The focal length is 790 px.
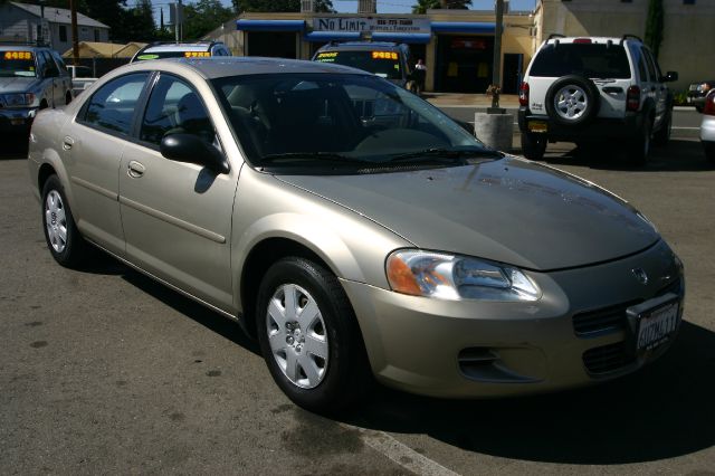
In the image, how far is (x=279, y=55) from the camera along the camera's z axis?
42125 millimetres

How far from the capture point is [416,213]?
3.43 meters

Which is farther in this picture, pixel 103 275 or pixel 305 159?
pixel 103 275

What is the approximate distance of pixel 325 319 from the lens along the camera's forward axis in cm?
339

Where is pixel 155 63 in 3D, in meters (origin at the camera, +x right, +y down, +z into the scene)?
(-1.27, -1.10, 4.96)

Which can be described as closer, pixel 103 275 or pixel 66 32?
pixel 103 275

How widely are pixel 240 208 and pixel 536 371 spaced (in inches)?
63.4

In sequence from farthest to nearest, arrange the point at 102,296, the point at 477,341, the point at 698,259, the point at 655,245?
the point at 698,259, the point at 102,296, the point at 655,245, the point at 477,341

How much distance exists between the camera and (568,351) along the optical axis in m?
3.14

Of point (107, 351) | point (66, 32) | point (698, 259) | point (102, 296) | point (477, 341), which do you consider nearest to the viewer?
point (477, 341)

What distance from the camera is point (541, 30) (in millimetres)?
34719

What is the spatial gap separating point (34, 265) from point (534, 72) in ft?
26.5

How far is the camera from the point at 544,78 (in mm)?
11500

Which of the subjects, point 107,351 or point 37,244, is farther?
point 37,244

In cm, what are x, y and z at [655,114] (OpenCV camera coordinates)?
(467, -194, 1231)

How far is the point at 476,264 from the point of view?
3.17 metres

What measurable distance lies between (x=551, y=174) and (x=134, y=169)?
2.42 m

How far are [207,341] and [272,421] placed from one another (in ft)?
3.67

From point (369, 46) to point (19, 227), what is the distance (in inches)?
339

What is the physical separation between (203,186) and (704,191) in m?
7.60

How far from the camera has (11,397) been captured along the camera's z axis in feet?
12.4

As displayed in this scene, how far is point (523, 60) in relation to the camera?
131ft

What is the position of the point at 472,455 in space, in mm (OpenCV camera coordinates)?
(480, 911, 3291)
